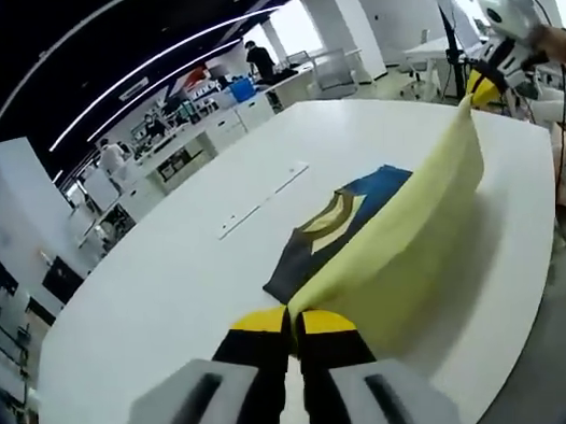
Q1. Where along the depth axis is the yellow emblem @ <339, 217>, counting from the camera? [cm] Roughly is fine. Digits only.
A1. 39

Q2. For this image, determine the depth of pixel <316, 301>. [cm] Roughly is fine. Digits only.
A2. 11

Q3. What's the z-distance of pixel <397, 51> from the camera? [cm] Roughly is fine. Digits only.
A3. 328

Q4. What's the range from the camera to the white table @ <172, 282>? [cm] Roughly is fine. Digits only.
A4. 49

Q5. What distance is pixel <376, 128> from the camera at? [cm] Roughly is fine. Digits only.
A5. 57

Q6. Between pixel <203, 87> and pixel <199, 329>, what's closest to the camera?
A6. pixel <199, 329>

Q7. What's the range from the camera to pixel <240, 258>? [cm] Roughly is fine. Digits only.
A7. 44

